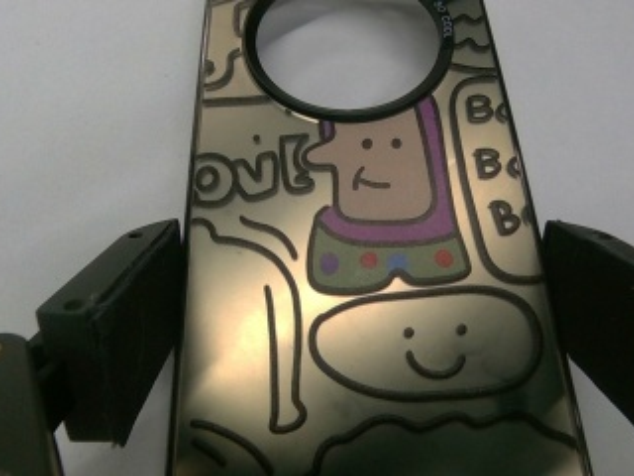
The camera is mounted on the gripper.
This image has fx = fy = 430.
What's the 3D distance the case seen at (371, 298) to the spot at pixel (551, 145)? (Unit: cm) A rough figure will do. Tell me briefly.
Answer:
Around 8 centimeters, point to point.
Which sits in front relative to the camera, the spot at pixel (399, 92) or the case seen at (371, 298)? Tell me briefly.
Answer:
It's the case seen at (371, 298).
Now determine: the spot at pixel (468, 98) or the spot at pixel (591, 102), which is farther from the camera? Tell me briefly.
Answer:
The spot at pixel (591, 102) is farther.
Estimate how far from the lens the spot at pixel (165, 316) is. (Unit: cm) A rough figure will do. Tell me briefly.
Answer:
That's 8 centimeters.
Is the spot at pixel (551, 145) further back in the scene than the spot at pixel (270, 155)?
Answer:
Yes.
Please report the distance between the lens and the spot at pixel (242, 125). (Unit: cm) A rough figure will do. Tell me briefly.
Answer:
I'd estimate 9 centimeters.
Kindly provide the distance between the spot at pixel (399, 92) and the spot at pixel (165, 316). (Unit: cm) A rough figure will do. Tell me briefly.
Answer:
My estimate is 9 centimeters.
